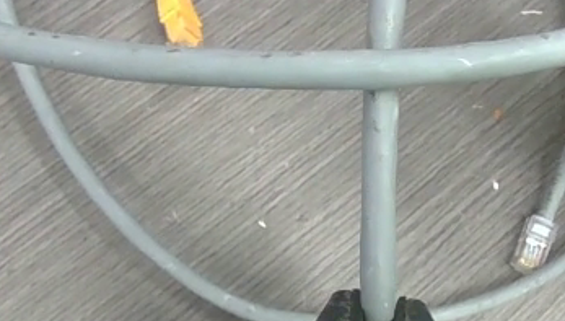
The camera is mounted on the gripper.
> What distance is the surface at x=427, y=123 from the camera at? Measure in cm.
28.2 centimetres
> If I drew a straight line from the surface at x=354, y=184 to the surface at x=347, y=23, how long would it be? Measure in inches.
2.6 inches
